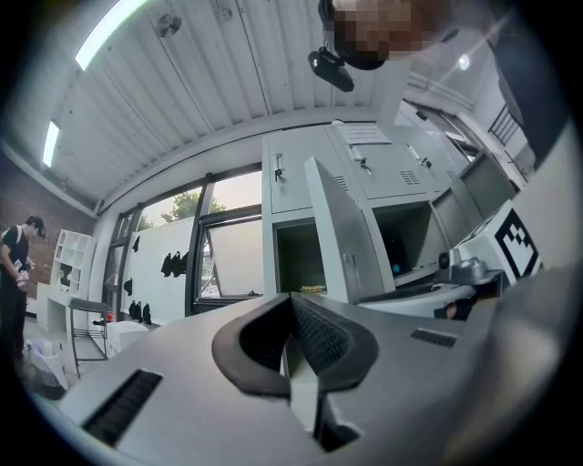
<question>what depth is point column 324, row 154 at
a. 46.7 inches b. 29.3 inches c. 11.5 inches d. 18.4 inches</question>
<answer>d</answer>
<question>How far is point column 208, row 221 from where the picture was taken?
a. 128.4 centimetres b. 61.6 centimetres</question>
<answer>a</answer>
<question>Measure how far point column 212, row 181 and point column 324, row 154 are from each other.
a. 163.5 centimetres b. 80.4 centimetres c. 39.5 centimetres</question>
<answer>a</answer>
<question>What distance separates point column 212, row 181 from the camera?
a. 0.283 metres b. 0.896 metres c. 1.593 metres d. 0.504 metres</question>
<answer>c</answer>
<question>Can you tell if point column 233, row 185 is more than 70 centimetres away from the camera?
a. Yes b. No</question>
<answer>a</answer>
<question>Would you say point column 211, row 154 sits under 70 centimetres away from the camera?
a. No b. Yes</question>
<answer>a</answer>
